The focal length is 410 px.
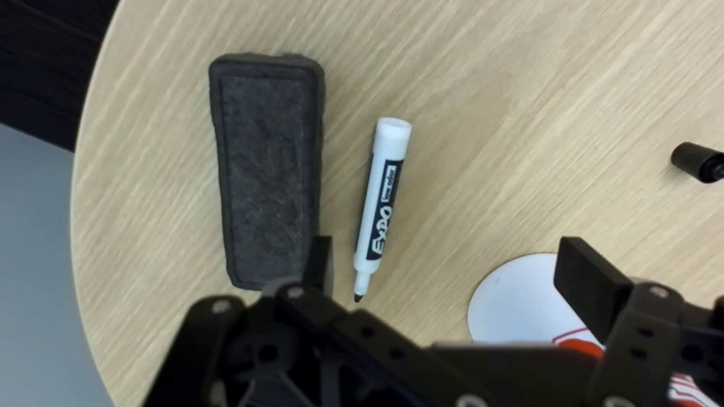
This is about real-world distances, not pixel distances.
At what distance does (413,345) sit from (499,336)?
180 millimetres

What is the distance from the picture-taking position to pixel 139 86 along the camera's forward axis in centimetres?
20.7

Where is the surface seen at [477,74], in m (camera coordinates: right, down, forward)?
(0.058, -0.068, 0.215)

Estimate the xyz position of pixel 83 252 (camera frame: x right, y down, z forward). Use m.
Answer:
(-0.166, 0.028, 0.244)

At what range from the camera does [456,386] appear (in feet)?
0.241

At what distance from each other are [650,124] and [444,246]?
0.441 ft

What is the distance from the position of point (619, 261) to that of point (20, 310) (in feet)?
2.224

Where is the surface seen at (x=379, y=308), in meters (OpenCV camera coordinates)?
(0.009, 0.069, 0.276)

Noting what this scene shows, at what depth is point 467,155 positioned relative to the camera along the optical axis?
0.234 m

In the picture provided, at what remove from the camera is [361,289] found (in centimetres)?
25.2

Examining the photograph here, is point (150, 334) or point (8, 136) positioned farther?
point (8, 136)

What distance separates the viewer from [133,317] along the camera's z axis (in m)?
0.266

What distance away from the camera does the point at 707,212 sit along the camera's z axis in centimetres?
26.4

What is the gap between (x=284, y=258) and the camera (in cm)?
22.2

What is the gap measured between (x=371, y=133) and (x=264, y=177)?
0.062m

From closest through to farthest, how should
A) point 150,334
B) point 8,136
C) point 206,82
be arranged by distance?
point 206,82
point 150,334
point 8,136

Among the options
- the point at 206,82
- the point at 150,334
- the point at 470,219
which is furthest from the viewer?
the point at 150,334

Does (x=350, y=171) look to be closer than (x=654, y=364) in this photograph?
No

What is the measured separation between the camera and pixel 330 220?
246 mm

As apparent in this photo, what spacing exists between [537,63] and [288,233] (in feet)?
0.512

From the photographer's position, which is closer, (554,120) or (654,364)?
(654,364)

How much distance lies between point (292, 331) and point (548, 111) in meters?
0.188

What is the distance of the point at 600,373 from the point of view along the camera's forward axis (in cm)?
7.7
